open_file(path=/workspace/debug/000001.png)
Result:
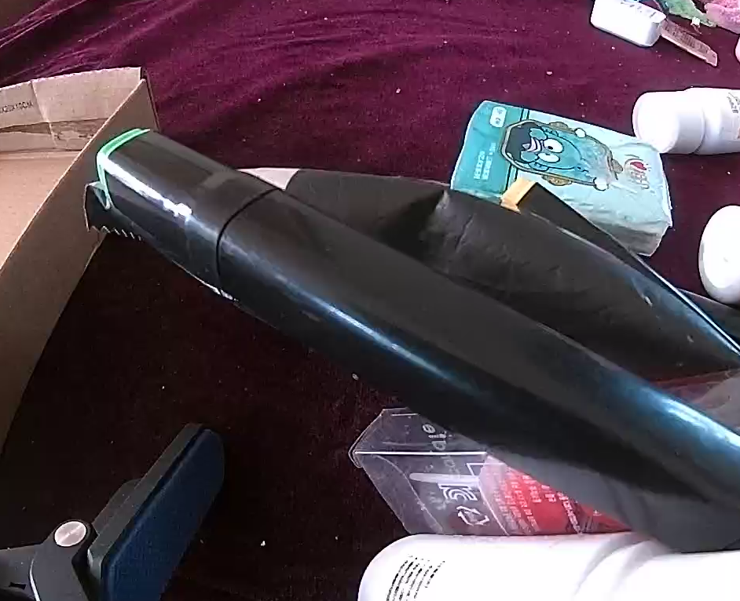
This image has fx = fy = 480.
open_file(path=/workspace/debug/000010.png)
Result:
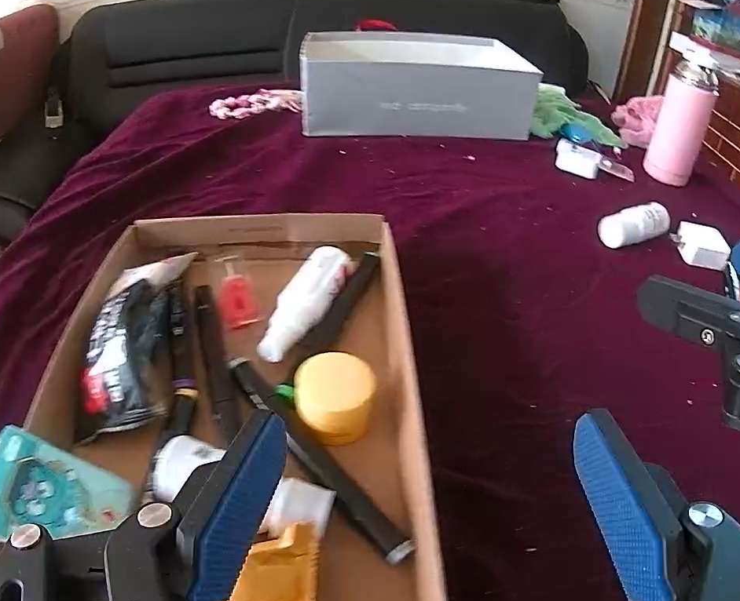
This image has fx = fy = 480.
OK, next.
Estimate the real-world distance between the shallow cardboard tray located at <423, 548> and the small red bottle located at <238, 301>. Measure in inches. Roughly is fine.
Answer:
Straight line: 8 inches.
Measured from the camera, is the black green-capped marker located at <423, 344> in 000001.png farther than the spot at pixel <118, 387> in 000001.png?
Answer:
no
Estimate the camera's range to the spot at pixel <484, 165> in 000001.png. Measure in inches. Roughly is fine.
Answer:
Roughly 6 inches from the viewpoint.
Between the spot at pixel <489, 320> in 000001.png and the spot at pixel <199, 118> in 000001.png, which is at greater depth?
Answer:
Farther: the spot at pixel <199, 118> in 000001.png
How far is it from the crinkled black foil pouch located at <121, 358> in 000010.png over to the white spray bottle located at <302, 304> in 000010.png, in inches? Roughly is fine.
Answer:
About 4 inches, straight-line.
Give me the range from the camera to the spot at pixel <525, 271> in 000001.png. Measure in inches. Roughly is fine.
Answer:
Maybe 3 inches.
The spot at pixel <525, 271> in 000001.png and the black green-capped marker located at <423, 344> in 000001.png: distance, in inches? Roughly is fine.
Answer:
Looks like 1 inch.
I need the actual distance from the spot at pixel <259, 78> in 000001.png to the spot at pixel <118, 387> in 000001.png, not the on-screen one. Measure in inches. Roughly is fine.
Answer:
approx 6 inches
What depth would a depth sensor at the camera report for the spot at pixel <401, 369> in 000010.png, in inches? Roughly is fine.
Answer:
The depth is 10 inches.
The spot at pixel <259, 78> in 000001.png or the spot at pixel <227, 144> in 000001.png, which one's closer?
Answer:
That would be the spot at pixel <227, 144> in 000001.png.
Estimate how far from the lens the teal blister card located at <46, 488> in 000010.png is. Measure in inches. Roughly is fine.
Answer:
Maybe 7 inches.
